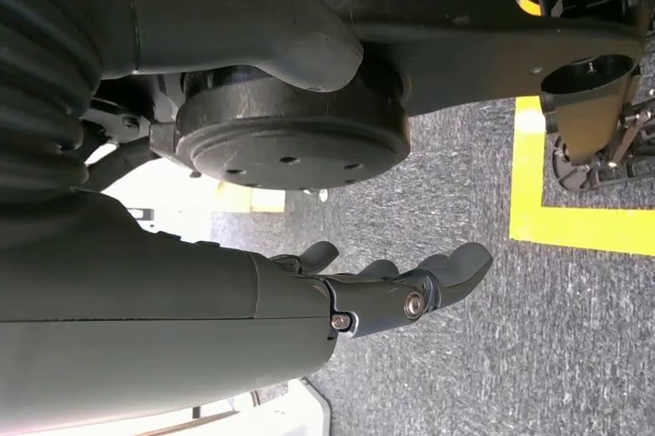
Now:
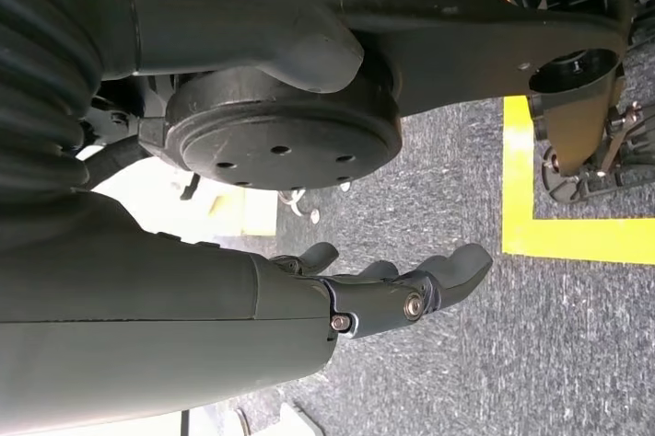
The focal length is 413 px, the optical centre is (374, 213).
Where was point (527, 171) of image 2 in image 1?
[537, 157]
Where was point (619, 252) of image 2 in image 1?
[626, 243]
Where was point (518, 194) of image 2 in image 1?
[527, 180]
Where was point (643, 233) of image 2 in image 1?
[652, 224]
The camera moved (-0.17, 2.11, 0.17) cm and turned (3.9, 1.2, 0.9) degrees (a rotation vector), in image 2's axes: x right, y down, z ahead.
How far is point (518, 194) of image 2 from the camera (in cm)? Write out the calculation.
Match in image 1: (527, 180)
Lens distortion: small
Without the rotation = (527, 180) rotated by (-3.9, -1.2, -0.9) degrees = (516, 206)
Parallax in y = 206 − 194 = 12 px
Pixels from centre = 206 − 213 = -7 px
Depth = (focal length × move down − pixels from centre × move ahead) ÷ parallax = (413 × 2.11 − (-7) × 0.17) ÷ 12 = (871.43 − (-1.19)) ÷ 12 = 872.62 ÷ 12 = 72.7 cm
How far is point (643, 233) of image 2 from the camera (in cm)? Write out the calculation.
Match in image 1: (652, 224)
Lens distortion: small
Without the rotation = (652, 224) rotated by (-3.9, -1.2, -0.9) degrees = (641, 248)
Parallax in y = 248 − 233 = 15 px
Pixels from centre = 248 − 213 = 35 px
Depth = (focal length × move down − pixels from centre × move ahead) ÷ parallax = (413 × 2.11 − 35 × 0.17) ÷ 15 = (871.43 − 5.95) ÷ 15 = 865.48 ÷ 15 = 57.7 cm
